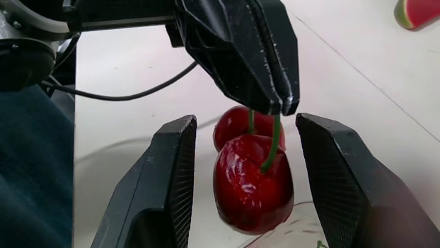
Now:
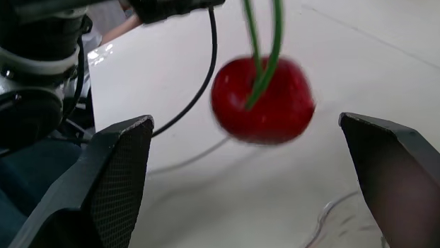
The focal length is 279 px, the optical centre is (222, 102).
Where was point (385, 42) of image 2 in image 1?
[361, 72]
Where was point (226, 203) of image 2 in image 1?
hidden
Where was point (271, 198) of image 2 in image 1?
hidden
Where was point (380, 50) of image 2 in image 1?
[355, 79]
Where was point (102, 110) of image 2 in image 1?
[85, 76]
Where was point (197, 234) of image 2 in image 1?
hidden
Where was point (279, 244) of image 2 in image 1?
[232, 233]
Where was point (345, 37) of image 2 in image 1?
[328, 59]
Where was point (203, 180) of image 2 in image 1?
hidden
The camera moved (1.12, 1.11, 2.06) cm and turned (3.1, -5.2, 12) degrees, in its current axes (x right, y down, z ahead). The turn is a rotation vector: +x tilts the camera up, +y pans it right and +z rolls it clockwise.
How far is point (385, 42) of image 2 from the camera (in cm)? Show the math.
Same point in image 1: (361, 72)
Lens distortion: small
Corrected for the turn = (361, 72) rotated by (-3.1, 5.2, -12) degrees = (385, 54)
Shift in y = 54 - 42 = 12 px
Pixels from centre = 54 - 102 = -48 px
Depth = (focal length · move down - pixels from centre · move ahead) / shift = (279 · 1.11 - (-48) · 2.06) / 12 = (309.69 - (-98.88)) / 12 = 408.57 / 12 = 34.0 cm
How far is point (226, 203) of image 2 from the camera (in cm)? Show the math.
Same point in image 1: hidden, so can't triangulate
Depth by eye ≈ 26.6 cm
